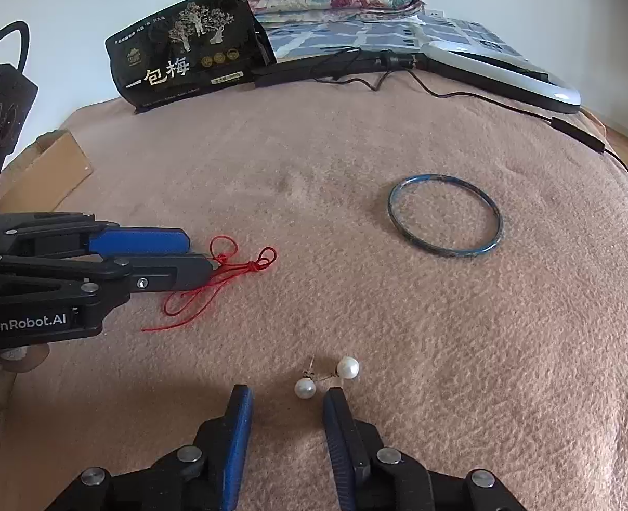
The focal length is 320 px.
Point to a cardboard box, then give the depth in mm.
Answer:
(62,167), 265 mm

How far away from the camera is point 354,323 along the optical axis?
0.450 ft

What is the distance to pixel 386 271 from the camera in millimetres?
153

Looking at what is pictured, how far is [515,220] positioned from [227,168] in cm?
20.6

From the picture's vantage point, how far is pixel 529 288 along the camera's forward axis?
0.14 metres

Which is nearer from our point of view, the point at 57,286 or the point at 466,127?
the point at 57,286

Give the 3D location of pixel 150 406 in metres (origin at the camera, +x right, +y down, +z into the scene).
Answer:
(-0.074, 0.067, 0.119)

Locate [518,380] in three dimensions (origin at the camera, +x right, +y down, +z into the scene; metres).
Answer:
(0.089, 0.048, 0.109)

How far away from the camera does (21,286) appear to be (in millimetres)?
76

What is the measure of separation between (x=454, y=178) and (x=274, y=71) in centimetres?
27.8

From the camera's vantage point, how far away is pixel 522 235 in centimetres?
15.9

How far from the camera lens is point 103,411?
4.66 inches

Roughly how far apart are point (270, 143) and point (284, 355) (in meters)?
0.19

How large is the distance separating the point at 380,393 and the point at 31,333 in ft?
0.43

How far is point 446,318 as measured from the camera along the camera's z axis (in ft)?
0.43

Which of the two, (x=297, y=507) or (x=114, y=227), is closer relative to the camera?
(x=297, y=507)

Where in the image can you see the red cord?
[261,263]

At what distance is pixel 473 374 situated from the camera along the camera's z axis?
0.375ft
